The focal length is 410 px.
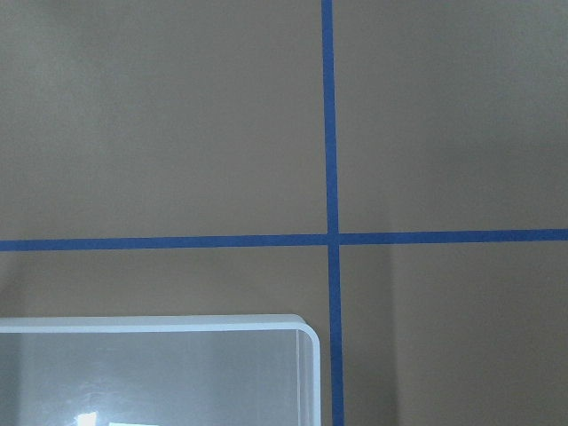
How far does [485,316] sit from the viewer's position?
35.4cm

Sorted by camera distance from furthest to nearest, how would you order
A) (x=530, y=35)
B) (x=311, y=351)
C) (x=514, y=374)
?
(x=530, y=35) > (x=514, y=374) > (x=311, y=351)

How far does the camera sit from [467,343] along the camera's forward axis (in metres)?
0.353

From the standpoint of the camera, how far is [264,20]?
387 mm

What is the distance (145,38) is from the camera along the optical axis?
39.2 cm

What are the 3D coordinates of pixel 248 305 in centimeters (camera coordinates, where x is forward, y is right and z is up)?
(36.6, -3.1, -8.0)

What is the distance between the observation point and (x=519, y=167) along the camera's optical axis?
14.31 inches

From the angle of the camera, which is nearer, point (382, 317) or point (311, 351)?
point (311, 351)

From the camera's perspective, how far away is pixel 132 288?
0.372m

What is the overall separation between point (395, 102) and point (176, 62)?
0.679 ft

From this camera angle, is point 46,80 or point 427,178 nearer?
point 427,178

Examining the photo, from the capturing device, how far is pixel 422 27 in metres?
0.379

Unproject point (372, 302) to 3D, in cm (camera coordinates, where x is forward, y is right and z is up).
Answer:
(36.0, 7.7, -7.6)

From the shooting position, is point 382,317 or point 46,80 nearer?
point 382,317

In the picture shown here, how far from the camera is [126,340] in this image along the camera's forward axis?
1.204ft

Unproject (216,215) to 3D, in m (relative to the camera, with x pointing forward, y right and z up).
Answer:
(0.374, -0.062, 0.000)

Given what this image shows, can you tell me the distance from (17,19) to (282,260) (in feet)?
1.146

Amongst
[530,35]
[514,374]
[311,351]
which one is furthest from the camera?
[530,35]

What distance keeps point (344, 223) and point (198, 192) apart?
0.135 metres

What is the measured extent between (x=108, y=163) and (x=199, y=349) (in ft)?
0.619

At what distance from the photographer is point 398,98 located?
0.375 metres

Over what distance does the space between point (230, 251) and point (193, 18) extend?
0.224 meters

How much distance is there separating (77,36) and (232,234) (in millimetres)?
243
